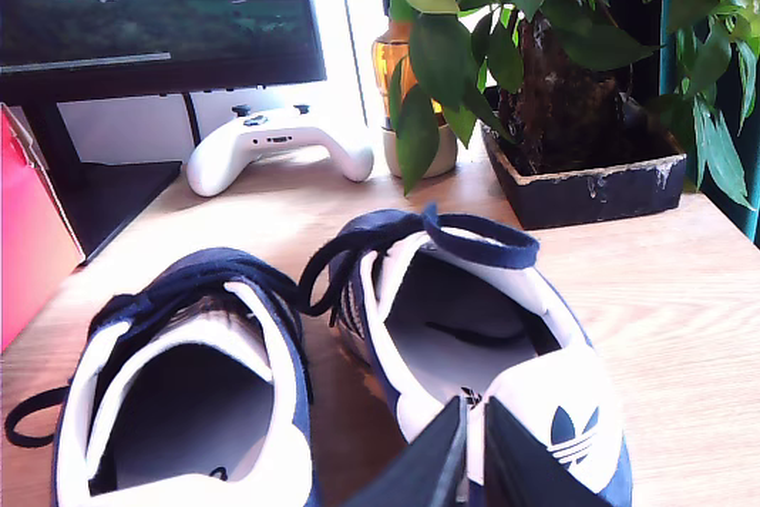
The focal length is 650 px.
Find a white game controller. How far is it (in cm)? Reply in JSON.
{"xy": [266, 133], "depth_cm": 55.9}
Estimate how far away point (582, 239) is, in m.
0.439
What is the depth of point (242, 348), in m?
0.238
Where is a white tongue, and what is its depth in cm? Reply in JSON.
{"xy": [217, 325], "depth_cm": 24.5}
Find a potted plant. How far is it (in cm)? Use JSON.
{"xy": [567, 127], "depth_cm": 49.9}
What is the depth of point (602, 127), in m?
0.505
